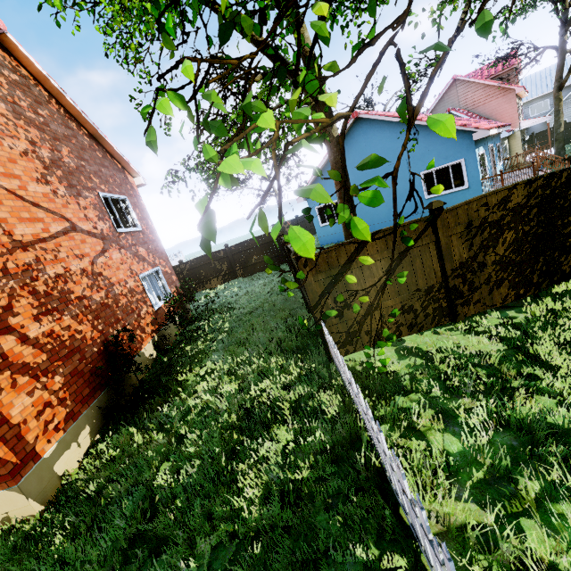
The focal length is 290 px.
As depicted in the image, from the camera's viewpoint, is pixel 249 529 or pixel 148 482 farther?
pixel 148 482

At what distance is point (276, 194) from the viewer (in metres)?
33.4

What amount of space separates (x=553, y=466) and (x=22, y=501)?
7.26 m

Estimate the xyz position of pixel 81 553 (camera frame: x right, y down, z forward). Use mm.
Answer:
(-2735, 3597, 3830)

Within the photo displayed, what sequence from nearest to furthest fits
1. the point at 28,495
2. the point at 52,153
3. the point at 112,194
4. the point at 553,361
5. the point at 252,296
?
the point at 553,361 < the point at 28,495 < the point at 52,153 < the point at 112,194 < the point at 252,296

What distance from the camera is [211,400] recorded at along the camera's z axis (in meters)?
5.90

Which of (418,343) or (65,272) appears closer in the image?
(418,343)

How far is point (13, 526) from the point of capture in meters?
4.50

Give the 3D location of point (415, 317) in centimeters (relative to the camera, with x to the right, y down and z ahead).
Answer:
(277, 68, 610)

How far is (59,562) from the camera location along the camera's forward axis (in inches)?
150

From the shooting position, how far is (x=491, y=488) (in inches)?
117

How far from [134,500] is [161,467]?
72 cm

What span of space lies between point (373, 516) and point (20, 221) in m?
8.25

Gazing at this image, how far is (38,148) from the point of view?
7441 mm

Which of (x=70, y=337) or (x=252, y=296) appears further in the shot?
(x=252, y=296)

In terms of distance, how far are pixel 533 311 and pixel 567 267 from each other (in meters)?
1.47

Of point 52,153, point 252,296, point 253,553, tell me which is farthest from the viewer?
point 252,296

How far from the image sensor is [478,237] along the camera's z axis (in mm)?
5762

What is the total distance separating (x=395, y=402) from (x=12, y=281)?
7.31 m

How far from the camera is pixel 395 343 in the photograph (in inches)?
238

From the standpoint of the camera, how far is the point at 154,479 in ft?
15.1

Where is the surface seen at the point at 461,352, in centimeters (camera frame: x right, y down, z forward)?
(300, 115, 486)

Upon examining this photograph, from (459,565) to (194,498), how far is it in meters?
3.15
